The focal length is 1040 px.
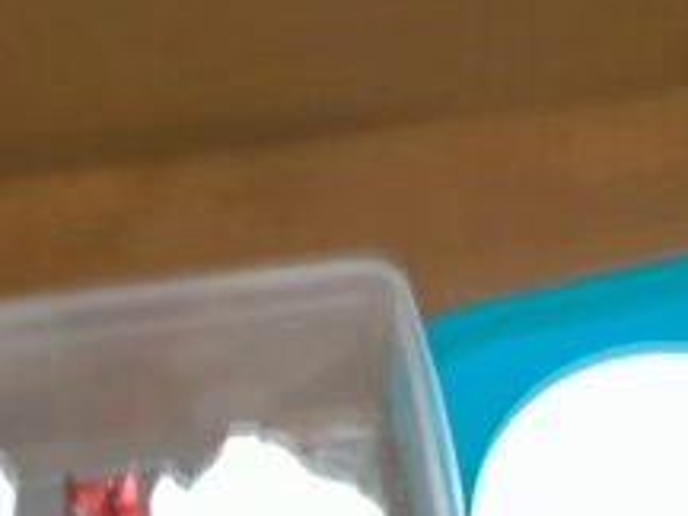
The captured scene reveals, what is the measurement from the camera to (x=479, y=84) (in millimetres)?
656

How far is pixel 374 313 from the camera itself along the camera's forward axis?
0.438 meters

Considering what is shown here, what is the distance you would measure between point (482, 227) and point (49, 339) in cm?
25.7

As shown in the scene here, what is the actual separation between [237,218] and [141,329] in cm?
18.9

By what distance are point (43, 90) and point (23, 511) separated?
259 millimetres

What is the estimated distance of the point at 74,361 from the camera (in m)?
0.443

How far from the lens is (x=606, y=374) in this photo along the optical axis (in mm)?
478

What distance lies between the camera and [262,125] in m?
0.660

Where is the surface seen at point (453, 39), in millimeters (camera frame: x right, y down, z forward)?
(69, -136, 631)

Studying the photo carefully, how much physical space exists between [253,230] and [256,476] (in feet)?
0.608

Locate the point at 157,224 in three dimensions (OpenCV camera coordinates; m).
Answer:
(-0.106, -0.021, 0.617)

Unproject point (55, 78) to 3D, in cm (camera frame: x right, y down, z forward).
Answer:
(-16.7, -10.7, 62.1)

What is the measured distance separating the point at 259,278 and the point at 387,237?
0.576 feet

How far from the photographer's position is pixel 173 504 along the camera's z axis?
0.441 meters

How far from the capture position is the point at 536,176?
61.7 centimetres

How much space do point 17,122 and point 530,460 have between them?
372mm

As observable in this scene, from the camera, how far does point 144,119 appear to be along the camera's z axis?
2.124ft

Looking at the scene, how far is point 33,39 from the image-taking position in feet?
1.974
